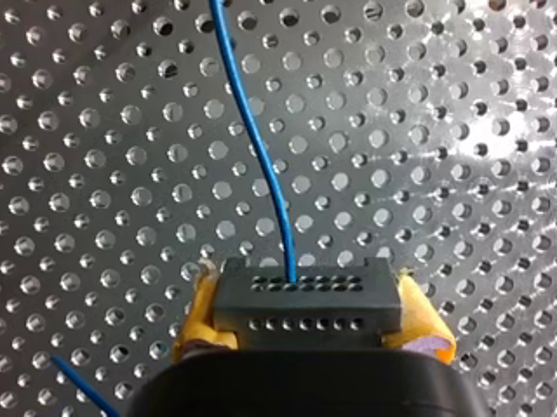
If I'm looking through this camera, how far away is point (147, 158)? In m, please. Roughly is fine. 0.26 metres, roughly.
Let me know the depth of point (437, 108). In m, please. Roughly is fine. Its depth is about 0.26 metres.
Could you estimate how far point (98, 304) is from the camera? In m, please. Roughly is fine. 0.27 metres, roughly.
